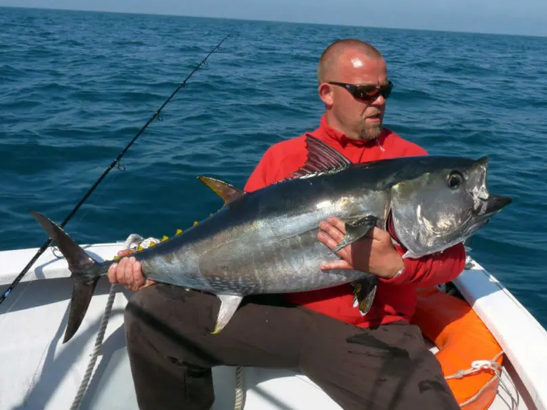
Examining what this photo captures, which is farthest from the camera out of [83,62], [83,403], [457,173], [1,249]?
[83,62]

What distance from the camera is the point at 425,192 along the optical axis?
2.30 metres

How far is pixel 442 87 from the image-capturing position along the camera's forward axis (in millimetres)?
16094

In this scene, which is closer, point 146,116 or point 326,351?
point 326,351

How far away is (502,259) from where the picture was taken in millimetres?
5848

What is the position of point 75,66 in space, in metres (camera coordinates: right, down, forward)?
(-6.16, -4.31, 16.07)

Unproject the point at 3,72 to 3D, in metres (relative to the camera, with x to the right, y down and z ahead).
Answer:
(-7.28, -3.59, 13.93)

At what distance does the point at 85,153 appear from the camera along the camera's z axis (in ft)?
26.3

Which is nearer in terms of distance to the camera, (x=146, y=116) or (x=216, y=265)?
(x=216, y=265)

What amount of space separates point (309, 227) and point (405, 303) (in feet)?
2.51

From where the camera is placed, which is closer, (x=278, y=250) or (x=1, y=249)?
(x=278, y=250)

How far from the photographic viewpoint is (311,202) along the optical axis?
7.94 feet

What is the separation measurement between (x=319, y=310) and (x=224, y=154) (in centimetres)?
602

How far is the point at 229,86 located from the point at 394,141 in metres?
11.7

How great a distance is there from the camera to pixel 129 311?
263cm

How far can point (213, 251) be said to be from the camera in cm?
257

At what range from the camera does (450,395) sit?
230 centimetres

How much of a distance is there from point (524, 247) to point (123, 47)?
21035 millimetres

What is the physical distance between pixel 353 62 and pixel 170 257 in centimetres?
154

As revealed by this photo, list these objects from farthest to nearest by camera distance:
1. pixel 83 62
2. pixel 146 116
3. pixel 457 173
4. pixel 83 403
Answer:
pixel 83 62 > pixel 146 116 > pixel 83 403 > pixel 457 173

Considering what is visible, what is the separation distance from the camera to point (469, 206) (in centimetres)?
228

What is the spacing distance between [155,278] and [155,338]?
0.33 m

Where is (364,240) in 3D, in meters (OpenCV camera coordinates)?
(0.40, 0.16, 2.26)
